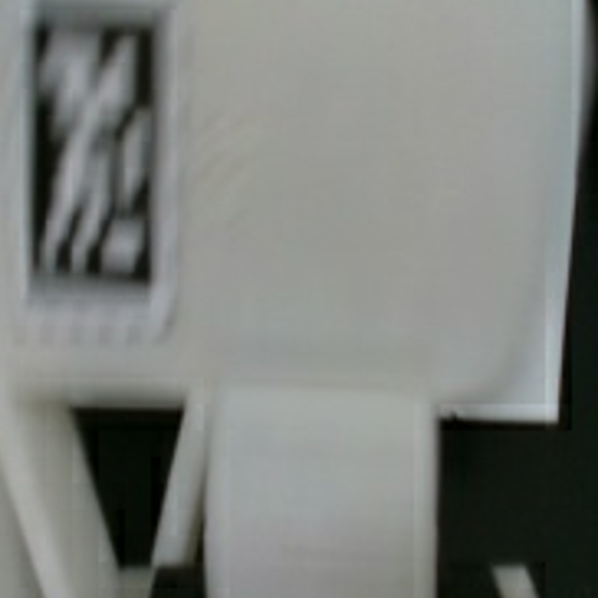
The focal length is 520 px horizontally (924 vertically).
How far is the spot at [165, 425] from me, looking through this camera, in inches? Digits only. 4.0
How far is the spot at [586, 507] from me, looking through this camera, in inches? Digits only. 3.6
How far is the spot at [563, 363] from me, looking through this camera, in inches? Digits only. 3.5
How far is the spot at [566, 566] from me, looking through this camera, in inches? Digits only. 3.7
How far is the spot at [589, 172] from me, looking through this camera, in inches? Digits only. 3.3
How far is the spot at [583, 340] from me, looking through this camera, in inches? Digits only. 3.4
